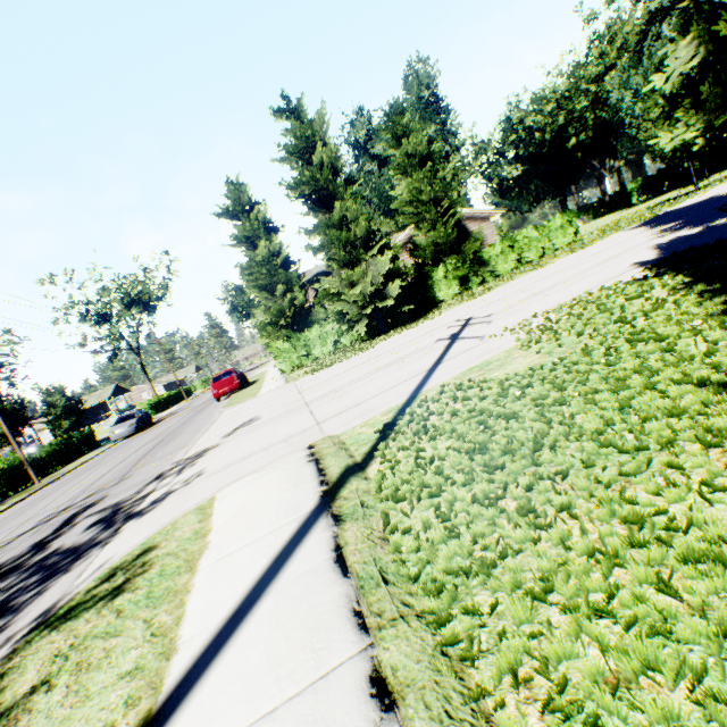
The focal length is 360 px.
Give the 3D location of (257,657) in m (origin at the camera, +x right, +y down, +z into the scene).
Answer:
(-0.57, 1.58, 1.95)

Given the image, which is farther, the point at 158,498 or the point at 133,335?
the point at 133,335

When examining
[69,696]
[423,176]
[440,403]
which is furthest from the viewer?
[423,176]

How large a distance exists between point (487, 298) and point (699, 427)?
13452 millimetres

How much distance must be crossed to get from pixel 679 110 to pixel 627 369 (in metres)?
9.65

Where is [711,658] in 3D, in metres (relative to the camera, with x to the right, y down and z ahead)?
(1.20, 1.01, 1.25)

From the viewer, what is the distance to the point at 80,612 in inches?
129

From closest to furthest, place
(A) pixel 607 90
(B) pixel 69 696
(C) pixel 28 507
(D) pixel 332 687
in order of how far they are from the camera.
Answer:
(D) pixel 332 687 < (B) pixel 69 696 < (C) pixel 28 507 < (A) pixel 607 90

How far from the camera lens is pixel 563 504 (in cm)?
215

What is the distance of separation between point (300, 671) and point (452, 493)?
1453 millimetres

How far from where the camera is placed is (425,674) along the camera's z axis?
1.49 metres

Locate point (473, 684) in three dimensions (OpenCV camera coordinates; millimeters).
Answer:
(444, 1300, 1473)

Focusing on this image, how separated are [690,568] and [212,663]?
2.41 metres

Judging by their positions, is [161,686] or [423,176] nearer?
[161,686]

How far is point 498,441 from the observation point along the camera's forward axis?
3.24 meters

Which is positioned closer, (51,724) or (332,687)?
(332,687)

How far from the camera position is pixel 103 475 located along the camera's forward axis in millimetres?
12156

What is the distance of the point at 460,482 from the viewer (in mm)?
2854

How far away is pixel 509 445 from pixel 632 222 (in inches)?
969

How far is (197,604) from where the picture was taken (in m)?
2.64

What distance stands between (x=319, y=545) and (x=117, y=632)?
1.66 m

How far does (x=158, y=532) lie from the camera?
4.43 m

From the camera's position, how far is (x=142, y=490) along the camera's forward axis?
741 centimetres
